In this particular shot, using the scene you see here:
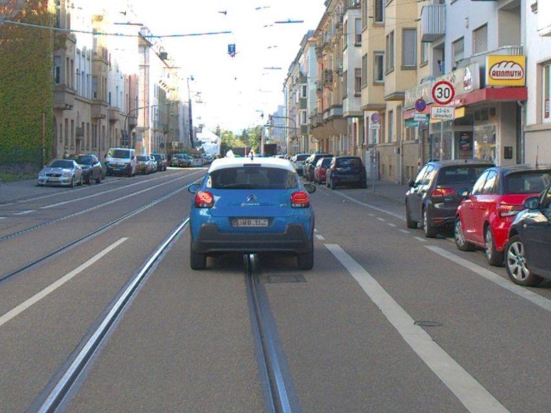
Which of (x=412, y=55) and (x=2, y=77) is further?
(x=2, y=77)

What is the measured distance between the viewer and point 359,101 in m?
69.0

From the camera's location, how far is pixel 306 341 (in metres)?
8.73

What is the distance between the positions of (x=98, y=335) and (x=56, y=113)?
5865 cm

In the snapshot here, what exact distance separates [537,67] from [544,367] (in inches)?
834

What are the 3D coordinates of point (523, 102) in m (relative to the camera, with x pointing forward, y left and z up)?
(28.59, -6.86, 2.74)

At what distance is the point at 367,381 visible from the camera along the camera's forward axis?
7113 mm

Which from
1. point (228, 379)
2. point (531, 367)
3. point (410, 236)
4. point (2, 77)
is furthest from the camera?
point (2, 77)

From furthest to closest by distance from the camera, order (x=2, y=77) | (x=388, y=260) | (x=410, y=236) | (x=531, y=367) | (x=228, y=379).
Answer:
(x=2, y=77) → (x=410, y=236) → (x=388, y=260) → (x=531, y=367) → (x=228, y=379)

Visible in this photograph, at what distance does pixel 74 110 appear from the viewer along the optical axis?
72.5 metres

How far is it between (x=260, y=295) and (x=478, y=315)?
8.58ft

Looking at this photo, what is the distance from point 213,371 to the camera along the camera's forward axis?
24.7 ft

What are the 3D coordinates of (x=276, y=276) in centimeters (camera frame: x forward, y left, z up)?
(1340, -1, -85)

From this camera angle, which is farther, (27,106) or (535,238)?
(27,106)

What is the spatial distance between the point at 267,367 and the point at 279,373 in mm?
141

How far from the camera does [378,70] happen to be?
58.3 metres

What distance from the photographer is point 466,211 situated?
17.5m

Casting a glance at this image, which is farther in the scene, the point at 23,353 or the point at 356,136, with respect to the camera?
the point at 356,136

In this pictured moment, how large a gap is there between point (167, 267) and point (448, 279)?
12.5 feet

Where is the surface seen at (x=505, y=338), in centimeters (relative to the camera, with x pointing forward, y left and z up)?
(903, -199, -109)

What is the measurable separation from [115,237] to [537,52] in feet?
45.3

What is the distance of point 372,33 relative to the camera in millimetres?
57728

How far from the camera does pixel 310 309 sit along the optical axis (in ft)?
34.3
